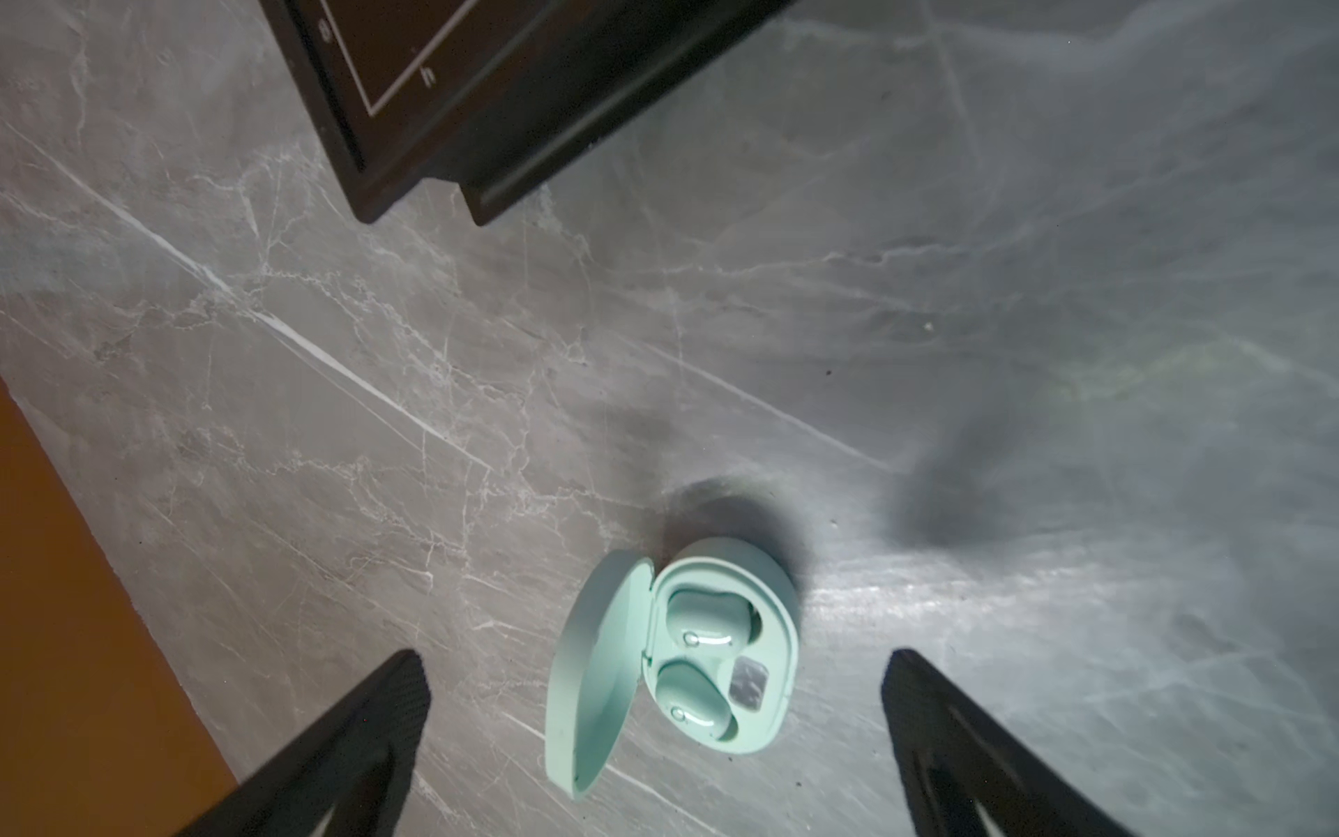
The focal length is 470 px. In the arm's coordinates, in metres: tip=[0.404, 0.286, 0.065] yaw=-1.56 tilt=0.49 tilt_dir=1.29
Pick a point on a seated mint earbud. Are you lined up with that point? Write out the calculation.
Seated mint earbud: at (708, 620)
Where the gripper would land: (694, 595)
Offset right in the picture ≈ 0.004 m
Offset up in the picture ≈ -0.004 m
Picture right, in the arm's axes = (cos(yaw), sin(yaw)) = (cos(-1.56), sin(-1.56)) = (0.011, -1.000)
Picture up, in the arm's axes = (-sin(yaw), cos(yaw)) = (1.000, 0.011)
Move = offset right * picture right + offset up * picture up = 0.004 * (0.011, -1.000) + (-0.004) * (1.000, 0.011) = (-0.004, -0.004) m
Target = tip + move = (0.404, 0.286) + (-0.004, -0.004) = (0.400, 0.282) m
Length of the move = sqrt((-0.004)^2 + (-0.004)^2) = 0.006 m
Lined up (within 0.02 m)? 0.006 < 0.02, so yes
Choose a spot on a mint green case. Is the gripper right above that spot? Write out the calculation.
Mint green case: at (616, 646)
Where the gripper would land: (694, 595)
Offset right in the picture ≈ -0.014 m
Offset up in the picture ≈ -0.009 m
Picture right, in the arm's axes = (cos(yaw), sin(yaw)) = (cos(-1.56), sin(-1.56)) = (0.011, -1.000)
Picture up, in the arm's axes = (-sin(yaw), cos(yaw)) = (1.000, 0.011)
Move = offset right * picture right + offset up * picture up = -0.014 * (0.011, -1.000) + (-0.009) * (1.000, 0.011) = (-0.009, 0.014) m
Target = tip + move = (0.404, 0.286) + (-0.009, 0.014) = (0.395, 0.300) m
Length of the move = sqrt((-0.009)^2 + 0.014^2) = 0.017 m
Lined up (within 0.02 m)? 0.017 < 0.02, so yes
